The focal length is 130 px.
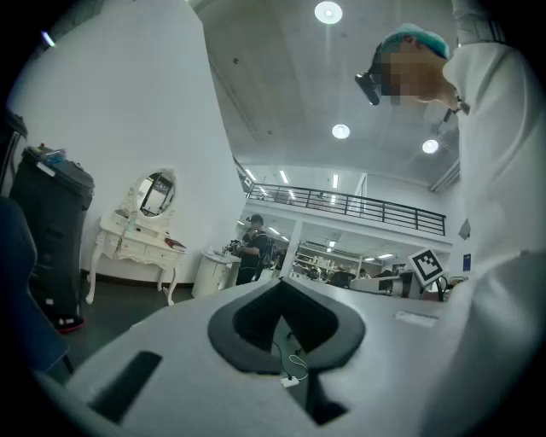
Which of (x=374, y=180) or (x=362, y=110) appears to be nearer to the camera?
(x=362, y=110)

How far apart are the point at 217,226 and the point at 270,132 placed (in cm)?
490.1

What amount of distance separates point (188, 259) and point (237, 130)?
5899 mm

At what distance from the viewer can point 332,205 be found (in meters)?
4.334

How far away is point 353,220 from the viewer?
350.4 centimetres

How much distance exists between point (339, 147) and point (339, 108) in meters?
1.500

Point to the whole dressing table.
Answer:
(141, 239)

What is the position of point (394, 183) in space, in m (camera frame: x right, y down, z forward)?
(4.740, -1.311, 4.032)

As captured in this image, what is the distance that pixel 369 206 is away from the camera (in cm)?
390.9

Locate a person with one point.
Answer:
[253,248]

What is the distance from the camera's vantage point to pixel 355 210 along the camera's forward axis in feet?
13.388

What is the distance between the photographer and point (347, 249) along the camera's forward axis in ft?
16.411

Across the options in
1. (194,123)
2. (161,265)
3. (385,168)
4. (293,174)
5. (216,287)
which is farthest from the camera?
(293,174)

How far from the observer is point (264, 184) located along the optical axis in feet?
18.144

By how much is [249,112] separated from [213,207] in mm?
4842

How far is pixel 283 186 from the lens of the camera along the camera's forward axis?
16.645 feet

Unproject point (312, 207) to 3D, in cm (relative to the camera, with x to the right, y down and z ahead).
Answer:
(119.5, -26.0, 415.0)

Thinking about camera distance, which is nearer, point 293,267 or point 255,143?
point 293,267

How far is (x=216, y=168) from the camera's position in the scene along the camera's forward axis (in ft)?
6.595
